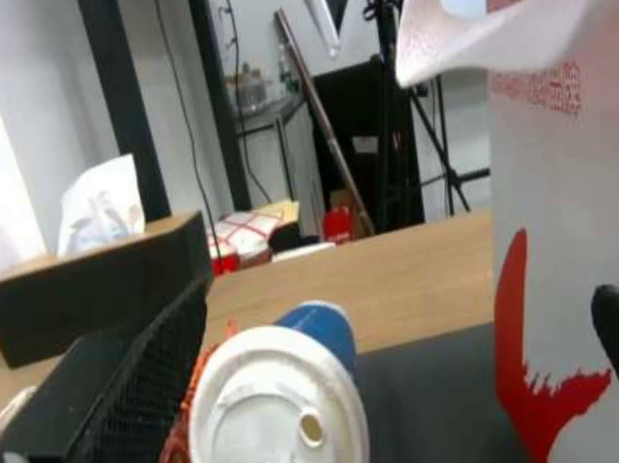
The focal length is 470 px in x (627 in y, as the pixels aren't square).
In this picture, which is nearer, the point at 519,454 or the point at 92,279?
the point at 519,454

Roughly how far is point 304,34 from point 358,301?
7.467ft

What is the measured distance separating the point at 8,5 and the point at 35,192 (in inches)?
7.11

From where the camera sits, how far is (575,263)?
0.520 ft

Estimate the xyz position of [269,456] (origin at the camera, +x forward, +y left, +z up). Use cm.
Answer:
(22.1, 1.9, -8.1)

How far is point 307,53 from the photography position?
8.540ft

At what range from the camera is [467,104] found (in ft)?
8.309

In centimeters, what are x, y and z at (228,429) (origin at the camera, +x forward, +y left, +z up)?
(22.4, 3.8, -7.1)

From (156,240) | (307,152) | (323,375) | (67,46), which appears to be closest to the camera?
(323,375)

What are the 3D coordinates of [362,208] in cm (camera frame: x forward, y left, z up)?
(252.8, -29.0, 8.9)

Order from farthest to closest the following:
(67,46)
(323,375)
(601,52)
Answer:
(67,46) > (323,375) > (601,52)

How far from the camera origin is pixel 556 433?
0.192m

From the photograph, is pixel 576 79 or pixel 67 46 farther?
pixel 67 46

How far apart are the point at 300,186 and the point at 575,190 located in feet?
6.651

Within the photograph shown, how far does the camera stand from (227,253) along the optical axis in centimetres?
108.1

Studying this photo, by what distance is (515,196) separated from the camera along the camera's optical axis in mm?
205

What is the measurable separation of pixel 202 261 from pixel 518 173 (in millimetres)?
462

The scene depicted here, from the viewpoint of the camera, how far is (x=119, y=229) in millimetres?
578

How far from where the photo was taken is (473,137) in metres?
2.581

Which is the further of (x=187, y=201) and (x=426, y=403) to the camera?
(x=187, y=201)

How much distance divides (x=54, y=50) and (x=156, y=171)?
18.3cm

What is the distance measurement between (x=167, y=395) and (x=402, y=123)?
6.548 ft

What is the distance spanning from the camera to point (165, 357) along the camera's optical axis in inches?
4.00
